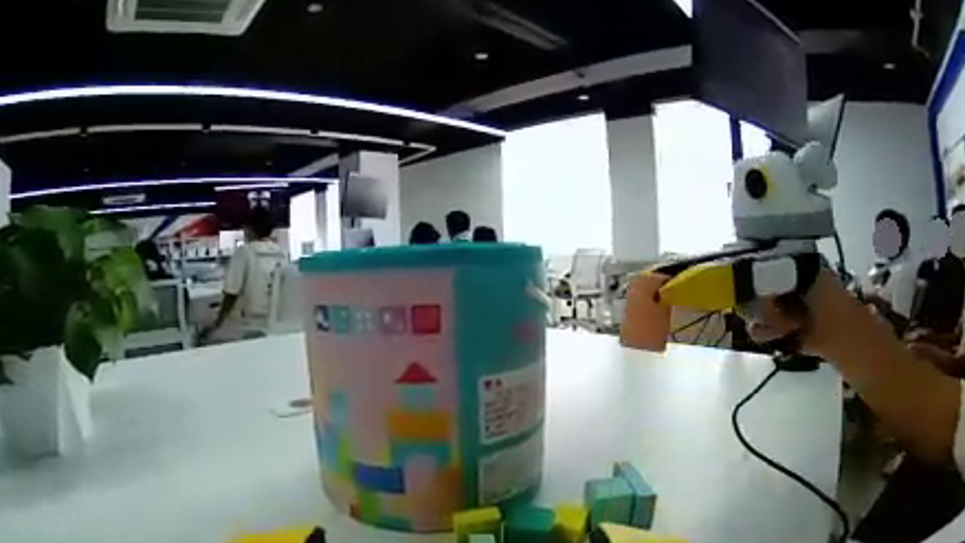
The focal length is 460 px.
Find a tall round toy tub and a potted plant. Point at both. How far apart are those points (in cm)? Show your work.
Tall round toy tub: pixel (427, 335), depth ≈ 29.1 cm
Potted plant: pixel (51, 302), depth ≈ 35.7 cm
Gap across the image ≈ 40.5 cm
Depth gap = 35.7 − 29.1 = 6.6 cm
Distance = √(gap across the image² + depth gap²) = √(40.5² + 6.6²) = 41.0 cm
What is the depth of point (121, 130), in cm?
406.3
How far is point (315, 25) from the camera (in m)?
3.022
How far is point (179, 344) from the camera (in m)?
2.510
